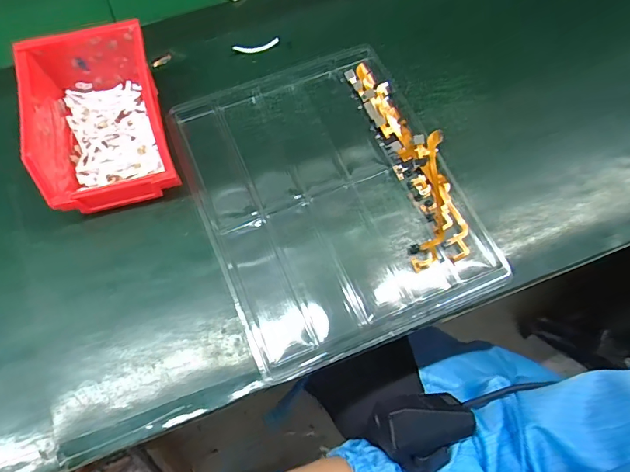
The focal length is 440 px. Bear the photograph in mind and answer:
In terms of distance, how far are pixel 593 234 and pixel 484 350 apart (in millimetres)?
225

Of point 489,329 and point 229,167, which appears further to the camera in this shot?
point 489,329

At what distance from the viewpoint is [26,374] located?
1.097ft

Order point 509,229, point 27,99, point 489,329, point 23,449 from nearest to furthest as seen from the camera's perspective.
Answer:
1. point 23,449
2. point 27,99
3. point 509,229
4. point 489,329

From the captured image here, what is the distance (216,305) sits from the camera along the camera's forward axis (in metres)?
0.363

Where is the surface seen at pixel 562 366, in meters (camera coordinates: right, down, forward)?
(0.607, 0.321, 1.124)

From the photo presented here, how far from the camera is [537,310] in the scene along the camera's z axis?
1.095 m

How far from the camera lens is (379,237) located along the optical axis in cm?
38.9

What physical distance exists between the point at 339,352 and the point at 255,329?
0.069 m

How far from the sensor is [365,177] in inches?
16.14

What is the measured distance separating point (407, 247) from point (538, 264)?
119 millimetres

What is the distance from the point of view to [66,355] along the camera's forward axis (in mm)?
343

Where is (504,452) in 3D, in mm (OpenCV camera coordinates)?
(136, 156, 326)

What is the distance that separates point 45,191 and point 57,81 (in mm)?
132

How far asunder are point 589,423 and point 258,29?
0.454m

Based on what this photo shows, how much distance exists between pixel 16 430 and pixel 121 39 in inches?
13.03

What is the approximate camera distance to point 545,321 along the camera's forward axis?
1.096 m

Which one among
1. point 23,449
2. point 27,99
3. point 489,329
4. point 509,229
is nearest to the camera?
point 23,449

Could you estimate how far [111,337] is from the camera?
13.77 inches

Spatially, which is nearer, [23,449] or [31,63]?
[23,449]

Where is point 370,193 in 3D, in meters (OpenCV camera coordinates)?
(0.050, -0.039, 0.405)

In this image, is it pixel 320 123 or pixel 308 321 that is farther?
pixel 320 123

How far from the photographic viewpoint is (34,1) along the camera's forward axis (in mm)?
491
